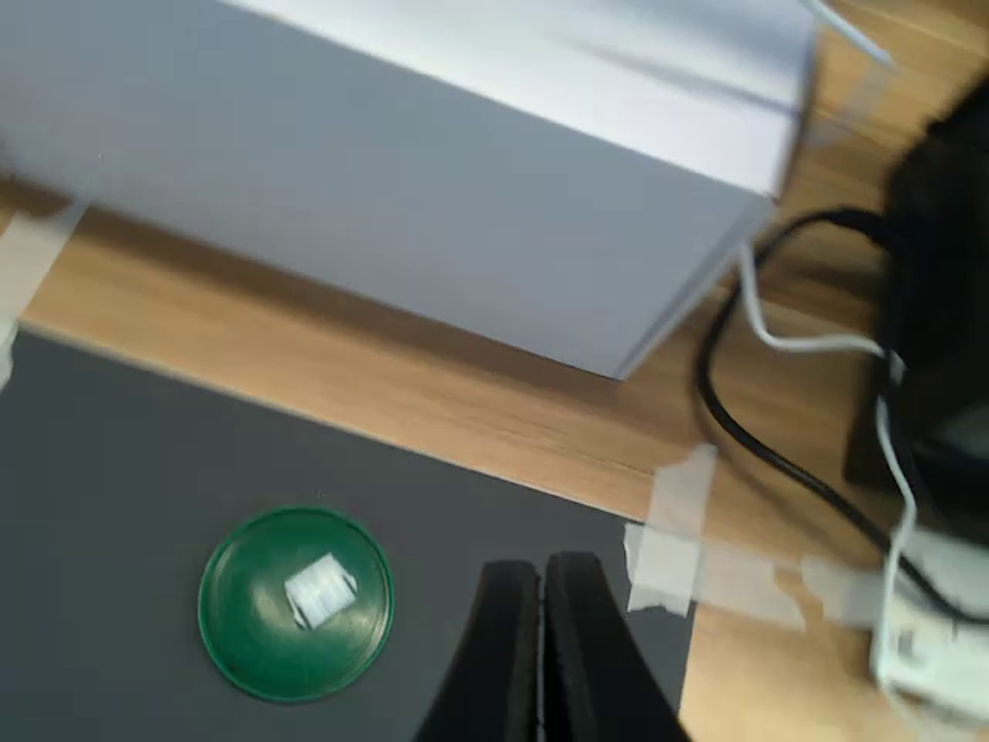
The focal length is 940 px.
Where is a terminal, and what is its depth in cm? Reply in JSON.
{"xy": [322, 588], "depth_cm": 44.7}
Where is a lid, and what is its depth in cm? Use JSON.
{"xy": [249, 651], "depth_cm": 43.1}
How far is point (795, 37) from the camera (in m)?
0.374
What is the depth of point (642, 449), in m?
0.511
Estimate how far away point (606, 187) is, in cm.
35.9
